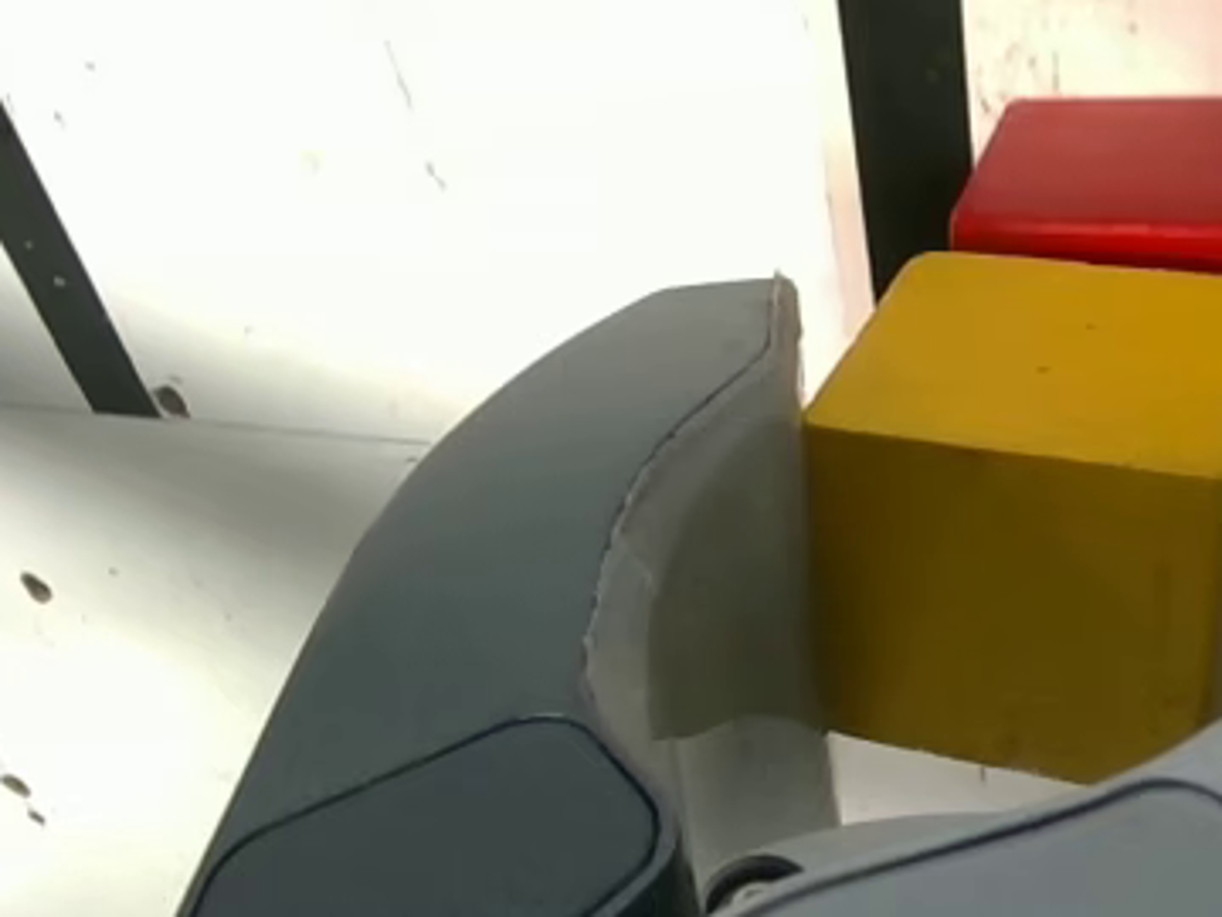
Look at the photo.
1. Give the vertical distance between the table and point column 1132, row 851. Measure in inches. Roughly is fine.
~6 inches
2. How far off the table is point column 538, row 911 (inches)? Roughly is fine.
~6 inches
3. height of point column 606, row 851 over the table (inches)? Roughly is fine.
~6 inches
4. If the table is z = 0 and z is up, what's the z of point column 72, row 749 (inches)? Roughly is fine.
~0 inches
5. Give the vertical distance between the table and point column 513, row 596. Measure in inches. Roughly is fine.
~5 inches
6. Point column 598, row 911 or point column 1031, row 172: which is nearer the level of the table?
Point column 1031, row 172
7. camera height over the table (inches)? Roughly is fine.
~7 inches
